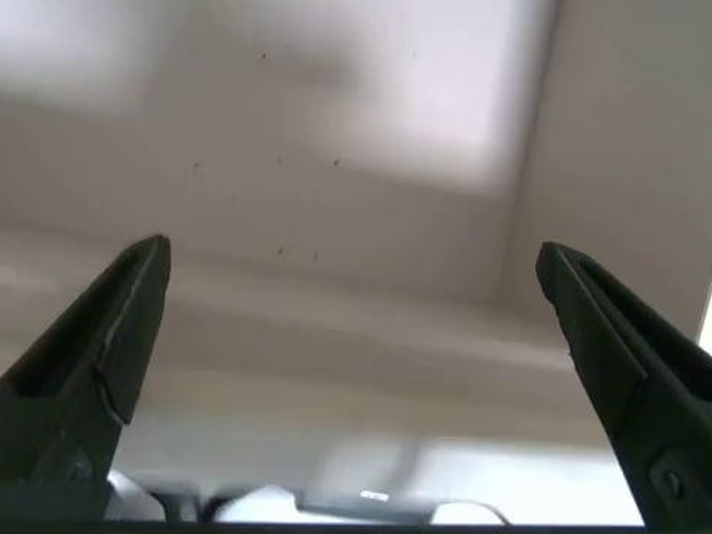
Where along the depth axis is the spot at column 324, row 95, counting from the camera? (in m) The spot at column 324, row 95 sits about 0.283 m away.
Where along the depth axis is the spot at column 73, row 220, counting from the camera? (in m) The spot at column 73, row 220 sits about 0.262 m away.
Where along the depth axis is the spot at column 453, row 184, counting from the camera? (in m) The spot at column 453, row 184 sits about 0.308 m away.
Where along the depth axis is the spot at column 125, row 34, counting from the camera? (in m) The spot at column 125, row 34 sits about 0.255 m away.
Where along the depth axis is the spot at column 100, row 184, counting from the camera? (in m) The spot at column 100, row 184 sits about 0.264 m away.
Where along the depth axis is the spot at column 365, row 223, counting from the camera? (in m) The spot at column 365, row 223 sits about 0.300 m away.
